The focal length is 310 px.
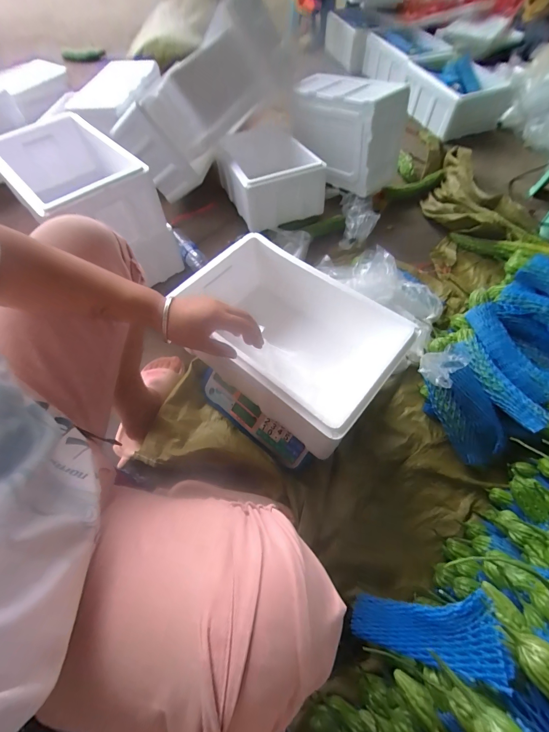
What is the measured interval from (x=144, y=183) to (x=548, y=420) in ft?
3.23

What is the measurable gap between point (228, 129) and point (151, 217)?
534 mm

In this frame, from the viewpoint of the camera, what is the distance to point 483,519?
61.8 centimetres

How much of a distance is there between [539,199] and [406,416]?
3.412 ft

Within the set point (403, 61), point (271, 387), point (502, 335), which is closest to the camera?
point (271, 387)

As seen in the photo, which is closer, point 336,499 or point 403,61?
point 336,499

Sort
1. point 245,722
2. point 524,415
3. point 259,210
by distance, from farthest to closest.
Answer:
point 259,210
point 524,415
point 245,722

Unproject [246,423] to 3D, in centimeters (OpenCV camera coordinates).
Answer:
(-6.4, 12.9, 69.5)

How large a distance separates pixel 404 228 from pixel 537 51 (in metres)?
1.55

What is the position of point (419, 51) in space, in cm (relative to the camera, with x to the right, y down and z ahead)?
(74.3, -161.1, 158.2)

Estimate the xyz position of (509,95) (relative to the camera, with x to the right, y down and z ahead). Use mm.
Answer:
(934, -1076, 1228)

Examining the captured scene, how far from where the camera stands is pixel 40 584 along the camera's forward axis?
0.643ft

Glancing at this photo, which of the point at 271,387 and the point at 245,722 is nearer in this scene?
the point at 245,722

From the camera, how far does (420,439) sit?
707 mm

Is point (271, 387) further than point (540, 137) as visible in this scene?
No

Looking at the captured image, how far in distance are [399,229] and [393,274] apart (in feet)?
1.55

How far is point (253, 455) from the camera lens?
2.141 ft

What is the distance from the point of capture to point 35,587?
0.629ft

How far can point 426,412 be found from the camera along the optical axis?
72.7 centimetres

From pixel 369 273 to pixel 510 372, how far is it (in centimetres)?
37.8

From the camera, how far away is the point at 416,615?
39.4cm

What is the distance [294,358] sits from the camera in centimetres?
59.9

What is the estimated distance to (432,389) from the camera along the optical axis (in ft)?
2.25
